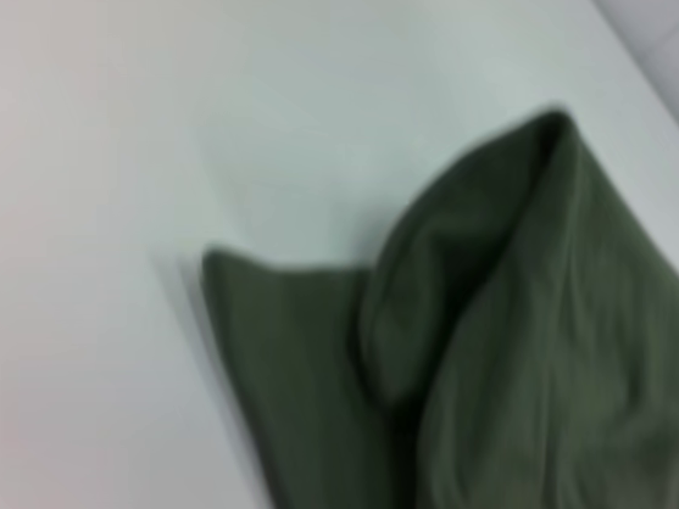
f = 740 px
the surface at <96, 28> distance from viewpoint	324 millimeters.
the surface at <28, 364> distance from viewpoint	208 millimeters.
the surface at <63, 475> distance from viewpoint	196 millimeters.
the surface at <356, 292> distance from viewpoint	324 millimeters.
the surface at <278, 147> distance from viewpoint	358 millimeters.
